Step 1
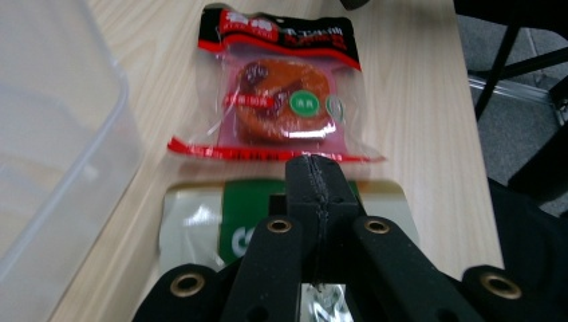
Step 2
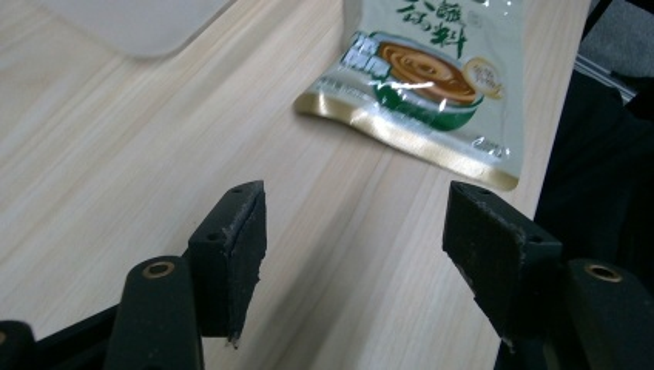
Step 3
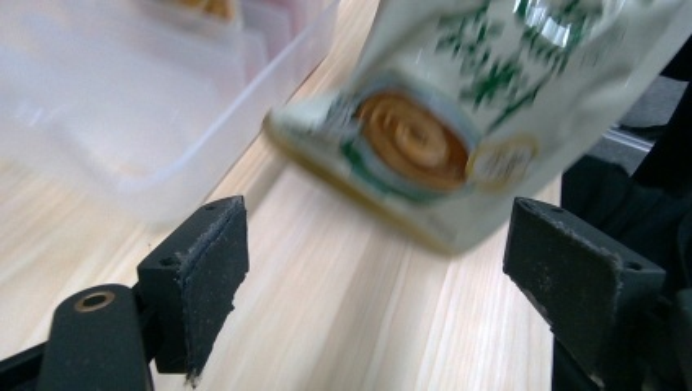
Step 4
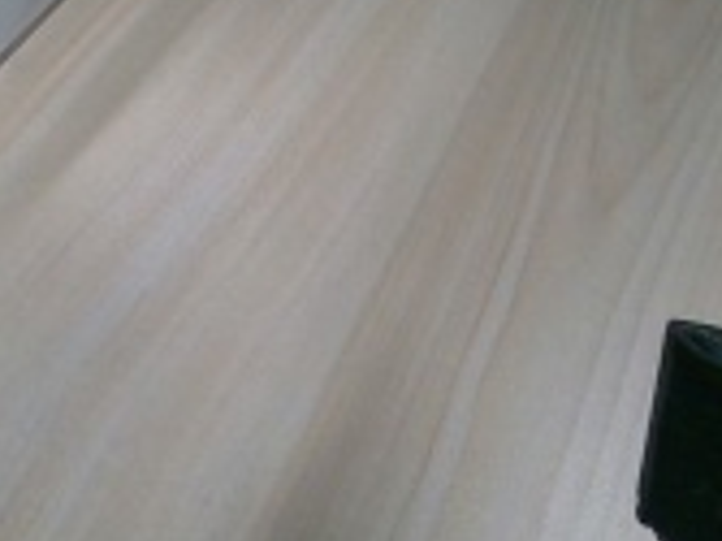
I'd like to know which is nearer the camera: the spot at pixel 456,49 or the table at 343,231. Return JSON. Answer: {"value": "table at 343,231"}
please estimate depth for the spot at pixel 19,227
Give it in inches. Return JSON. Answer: {"value_in": 7.2}
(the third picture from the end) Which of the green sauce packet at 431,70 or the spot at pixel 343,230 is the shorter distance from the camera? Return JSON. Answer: {"value": "spot at pixel 343,230"}
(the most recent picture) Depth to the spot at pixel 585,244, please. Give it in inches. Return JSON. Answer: {"value_in": 8.4}
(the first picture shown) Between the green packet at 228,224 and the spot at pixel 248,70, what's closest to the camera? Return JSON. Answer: {"value": "green packet at 228,224"}
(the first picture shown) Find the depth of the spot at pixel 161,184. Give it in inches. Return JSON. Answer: {"value_in": 6.1}
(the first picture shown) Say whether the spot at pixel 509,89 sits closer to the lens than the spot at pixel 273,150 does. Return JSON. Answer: {"value": false}
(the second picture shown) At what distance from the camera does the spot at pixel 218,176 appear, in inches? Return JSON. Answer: {"value_in": 6.1}
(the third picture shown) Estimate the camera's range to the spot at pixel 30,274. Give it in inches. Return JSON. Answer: {"value_in": 6.9}
